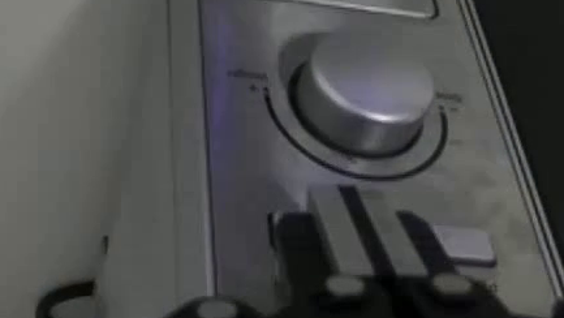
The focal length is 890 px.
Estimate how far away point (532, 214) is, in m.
0.201
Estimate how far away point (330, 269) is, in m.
0.139
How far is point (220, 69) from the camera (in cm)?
21.3
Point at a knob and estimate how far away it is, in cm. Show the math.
Location: (366, 82)
Opposite edges: (302, 67), (422, 121)
Size in pixels = √((422 − 302)² + (121 − 67)²) = 132 px
Actual size ≈ 2.9 cm
Depth = focal length × actual size ÷ size in pixels = 890 × 2.9 ÷ 132 = 19.6 cm
